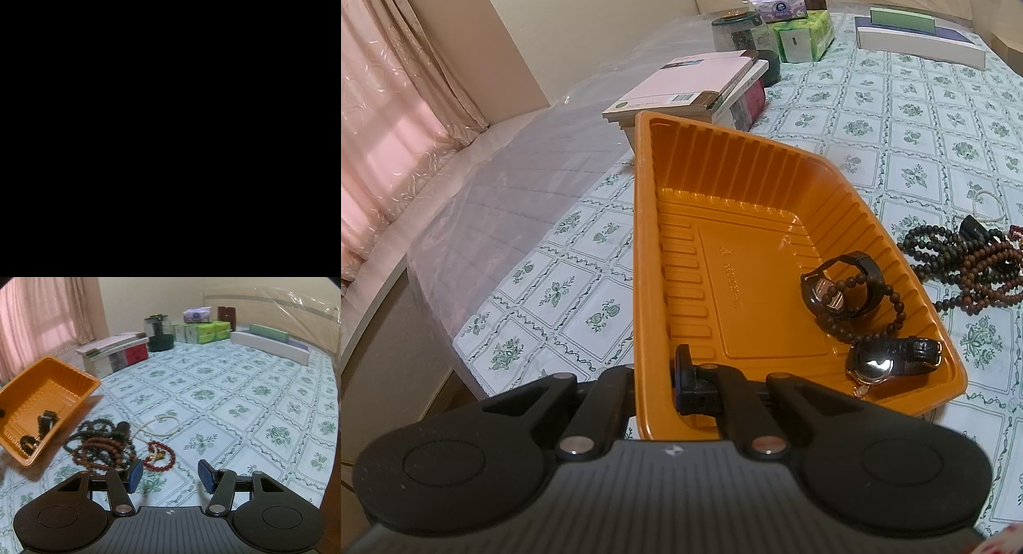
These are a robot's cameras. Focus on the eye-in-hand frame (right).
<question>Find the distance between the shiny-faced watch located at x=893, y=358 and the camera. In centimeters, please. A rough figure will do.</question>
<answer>17 centimeters.</answer>
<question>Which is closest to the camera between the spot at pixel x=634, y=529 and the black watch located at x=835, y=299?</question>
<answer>The spot at pixel x=634, y=529.</answer>
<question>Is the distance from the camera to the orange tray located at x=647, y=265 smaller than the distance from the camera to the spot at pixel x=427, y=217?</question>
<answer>Yep.</answer>
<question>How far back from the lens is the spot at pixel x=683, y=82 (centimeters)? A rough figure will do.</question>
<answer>42 centimeters.</answer>
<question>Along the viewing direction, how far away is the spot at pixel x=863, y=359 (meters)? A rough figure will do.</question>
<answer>0.19 meters.</answer>
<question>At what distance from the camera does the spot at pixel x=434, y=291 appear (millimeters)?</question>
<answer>498 millimeters.</answer>
